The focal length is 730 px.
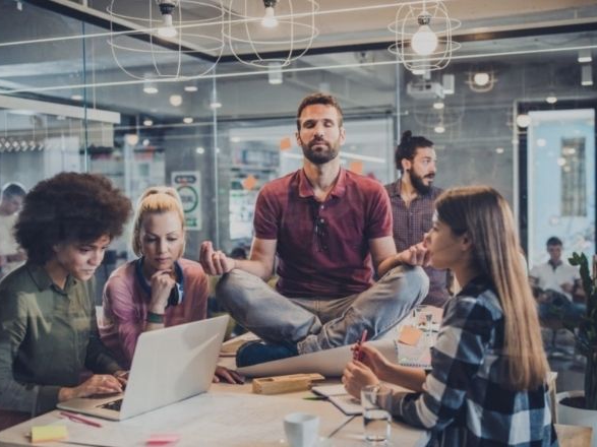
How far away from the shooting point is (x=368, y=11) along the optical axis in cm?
355

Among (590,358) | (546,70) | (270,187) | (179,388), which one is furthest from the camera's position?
(546,70)

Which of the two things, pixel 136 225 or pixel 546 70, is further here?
pixel 546 70

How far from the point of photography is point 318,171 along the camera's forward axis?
2.75m

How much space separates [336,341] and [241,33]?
65.6 inches

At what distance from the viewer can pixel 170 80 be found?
3.45 meters

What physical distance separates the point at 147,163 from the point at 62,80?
3.71 ft

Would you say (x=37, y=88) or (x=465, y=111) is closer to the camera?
(x=37, y=88)

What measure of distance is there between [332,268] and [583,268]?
4.91 feet

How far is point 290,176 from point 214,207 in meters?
2.15

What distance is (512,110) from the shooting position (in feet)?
13.8

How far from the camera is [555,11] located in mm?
3817

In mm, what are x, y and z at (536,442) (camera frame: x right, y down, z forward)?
(559, 514, 1707)

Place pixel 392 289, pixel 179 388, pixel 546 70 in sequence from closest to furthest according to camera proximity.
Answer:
pixel 179 388
pixel 392 289
pixel 546 70

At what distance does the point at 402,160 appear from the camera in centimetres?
402

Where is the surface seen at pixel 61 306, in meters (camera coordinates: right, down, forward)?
(-0.68, 0.24, 2.13)

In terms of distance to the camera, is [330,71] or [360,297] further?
[330,71]

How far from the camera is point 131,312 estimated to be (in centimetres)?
234

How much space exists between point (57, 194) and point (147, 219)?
35cm

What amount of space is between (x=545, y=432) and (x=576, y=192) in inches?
114

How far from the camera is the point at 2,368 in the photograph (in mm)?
2021

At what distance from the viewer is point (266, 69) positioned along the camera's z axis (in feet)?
14.7

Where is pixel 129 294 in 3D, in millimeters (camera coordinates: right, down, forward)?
(-540, 226, 2367)
